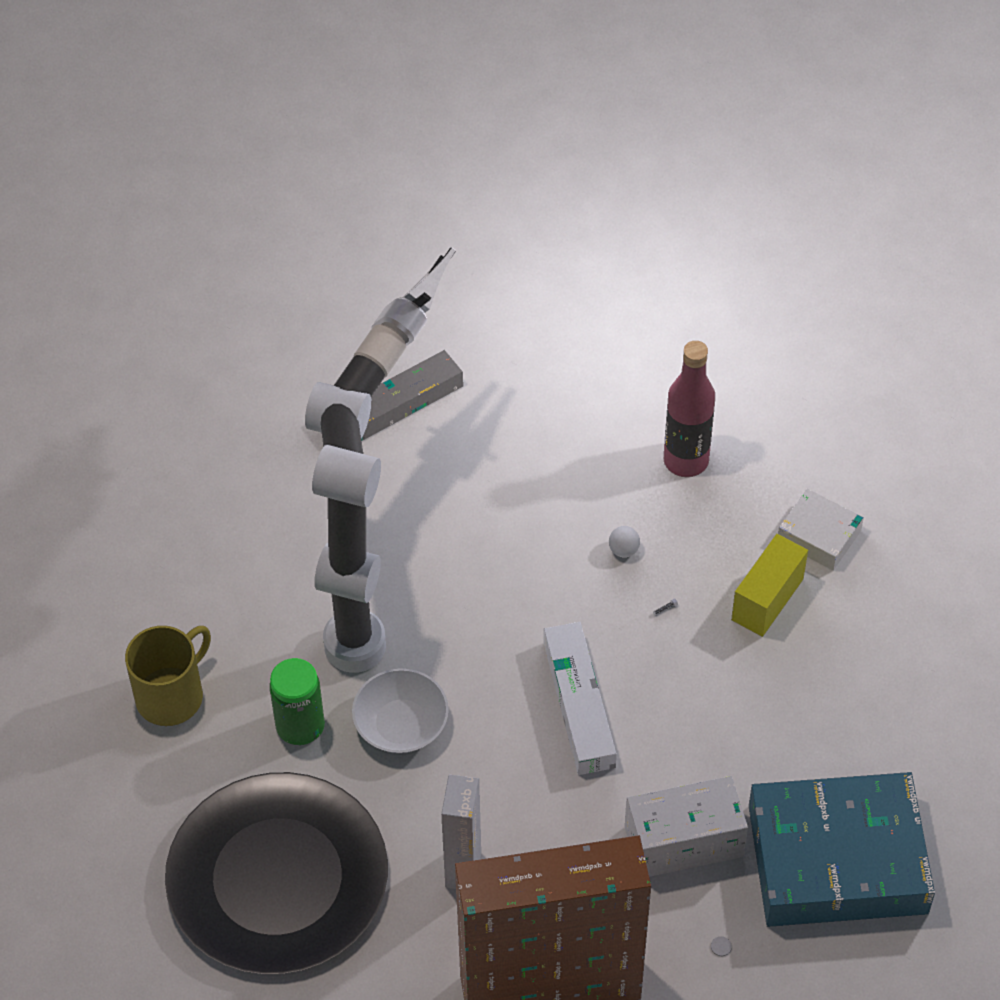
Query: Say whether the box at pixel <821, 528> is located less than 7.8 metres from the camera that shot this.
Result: yes
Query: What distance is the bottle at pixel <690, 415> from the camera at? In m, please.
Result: 3.30 metres
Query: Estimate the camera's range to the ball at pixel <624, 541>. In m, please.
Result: 3.31 metres
